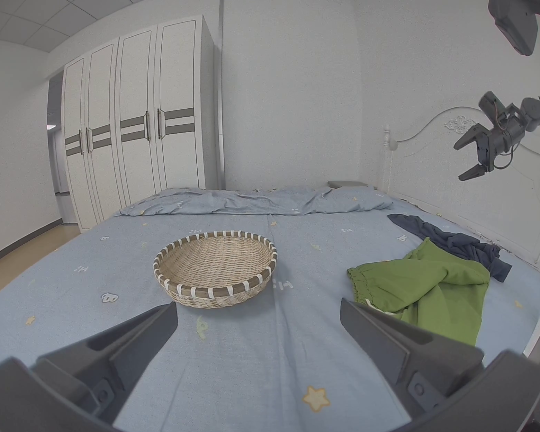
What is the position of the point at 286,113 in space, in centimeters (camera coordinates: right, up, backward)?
(17.6, 106.1, -170.6)

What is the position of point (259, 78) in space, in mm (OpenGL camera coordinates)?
(-95, 1409, -1560)

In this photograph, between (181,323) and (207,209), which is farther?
(207,209)

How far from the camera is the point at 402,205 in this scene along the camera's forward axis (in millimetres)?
1059

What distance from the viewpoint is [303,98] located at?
1664 millimetres

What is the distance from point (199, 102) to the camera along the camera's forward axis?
115.1 cm

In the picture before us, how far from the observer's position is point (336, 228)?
71.9 centimetres

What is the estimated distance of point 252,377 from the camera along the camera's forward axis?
201 millimetres

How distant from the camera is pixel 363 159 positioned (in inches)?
72.17

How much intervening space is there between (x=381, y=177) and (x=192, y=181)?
1.659 meters

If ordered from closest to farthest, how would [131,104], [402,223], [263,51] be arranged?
[402,223]
[131,104]
[263,51]

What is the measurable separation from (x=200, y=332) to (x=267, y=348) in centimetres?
12.1

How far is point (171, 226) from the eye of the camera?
2.367ft

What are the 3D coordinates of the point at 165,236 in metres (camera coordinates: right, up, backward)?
(-0.406, -0.080, -0.629)

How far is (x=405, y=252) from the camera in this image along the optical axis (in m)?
0.520

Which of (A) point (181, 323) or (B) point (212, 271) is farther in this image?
(B) point (212, 271)

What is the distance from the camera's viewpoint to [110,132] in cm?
111.2

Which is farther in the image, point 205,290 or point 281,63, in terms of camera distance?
point 281,63

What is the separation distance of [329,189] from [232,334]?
101.6 centimetres

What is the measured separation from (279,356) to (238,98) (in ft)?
6.561

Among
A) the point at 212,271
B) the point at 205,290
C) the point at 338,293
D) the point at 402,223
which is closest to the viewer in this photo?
the point at 205,290

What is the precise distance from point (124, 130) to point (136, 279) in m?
1.445

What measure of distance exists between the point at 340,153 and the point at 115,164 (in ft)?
7.370
